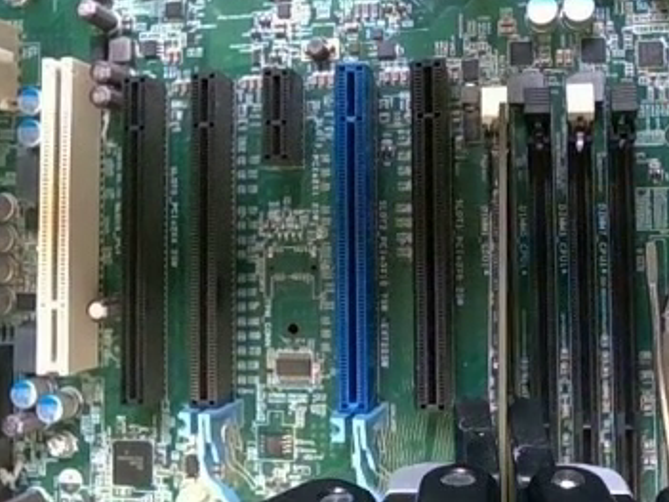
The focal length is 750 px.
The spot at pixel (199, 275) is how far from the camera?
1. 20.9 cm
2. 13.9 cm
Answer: 1.
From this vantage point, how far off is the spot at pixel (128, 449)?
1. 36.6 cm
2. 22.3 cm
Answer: 2.
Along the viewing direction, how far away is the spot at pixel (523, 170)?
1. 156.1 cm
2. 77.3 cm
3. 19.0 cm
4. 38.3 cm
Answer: 3.
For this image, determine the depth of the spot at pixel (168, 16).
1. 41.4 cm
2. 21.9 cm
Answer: 2.
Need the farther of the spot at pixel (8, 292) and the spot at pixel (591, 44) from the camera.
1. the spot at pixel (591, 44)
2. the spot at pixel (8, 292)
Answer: 2.
